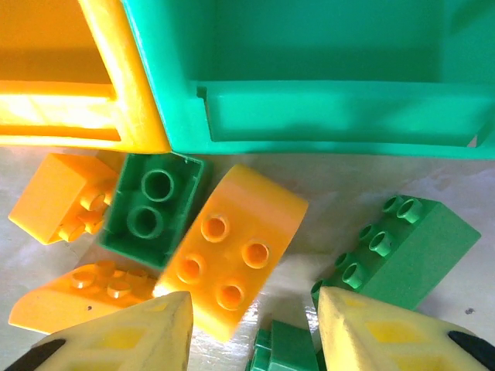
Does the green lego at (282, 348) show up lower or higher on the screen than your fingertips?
In the frame, the green lego at (282, 348) appears lower than the fingertips.
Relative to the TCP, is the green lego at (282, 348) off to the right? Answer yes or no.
yes
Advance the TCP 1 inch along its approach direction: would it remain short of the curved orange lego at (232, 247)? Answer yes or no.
no
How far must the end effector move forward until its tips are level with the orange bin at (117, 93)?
1 inch.
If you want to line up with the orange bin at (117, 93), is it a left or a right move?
Left, I think.
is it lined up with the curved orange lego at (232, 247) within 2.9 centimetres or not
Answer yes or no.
yes
